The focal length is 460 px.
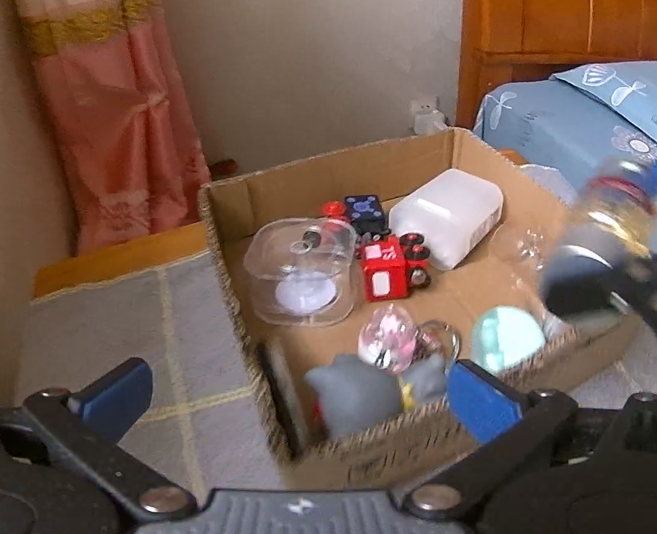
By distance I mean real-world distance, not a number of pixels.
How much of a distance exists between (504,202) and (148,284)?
0.318 m

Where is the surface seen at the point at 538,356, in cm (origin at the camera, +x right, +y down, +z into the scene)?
(10.6, 4.6, 21.4)

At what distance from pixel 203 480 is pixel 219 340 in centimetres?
11.0

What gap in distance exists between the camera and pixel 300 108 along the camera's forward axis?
3.586 feet

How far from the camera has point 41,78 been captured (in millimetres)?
566

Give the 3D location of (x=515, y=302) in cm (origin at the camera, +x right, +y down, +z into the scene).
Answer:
(14.1, 2.7, 32.8)

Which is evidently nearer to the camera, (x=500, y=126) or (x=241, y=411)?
(x=241, y=411)

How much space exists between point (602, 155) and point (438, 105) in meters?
0.561

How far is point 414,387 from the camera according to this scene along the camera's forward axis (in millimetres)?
235

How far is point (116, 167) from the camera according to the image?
2.270 ft

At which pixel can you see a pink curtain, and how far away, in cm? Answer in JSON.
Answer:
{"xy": [101, 85], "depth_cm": 60.3}

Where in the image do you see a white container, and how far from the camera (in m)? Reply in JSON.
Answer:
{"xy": [448, 216], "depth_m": 0.342}

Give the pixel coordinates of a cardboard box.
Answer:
[237,247]

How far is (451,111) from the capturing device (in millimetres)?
1233

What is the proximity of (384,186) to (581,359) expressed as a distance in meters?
0.245

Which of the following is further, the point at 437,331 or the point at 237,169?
the point at 237,169

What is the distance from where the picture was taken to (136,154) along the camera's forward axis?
2.239 ft

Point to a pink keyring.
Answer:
(393, 337)

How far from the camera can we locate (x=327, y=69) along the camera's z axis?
105.3 cm

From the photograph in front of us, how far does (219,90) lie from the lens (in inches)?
39.11

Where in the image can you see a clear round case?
(303, 278)

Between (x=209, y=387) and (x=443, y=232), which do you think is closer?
(x=209, y=387)

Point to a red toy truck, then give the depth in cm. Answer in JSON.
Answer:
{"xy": [389, 269], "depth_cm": 31.6}
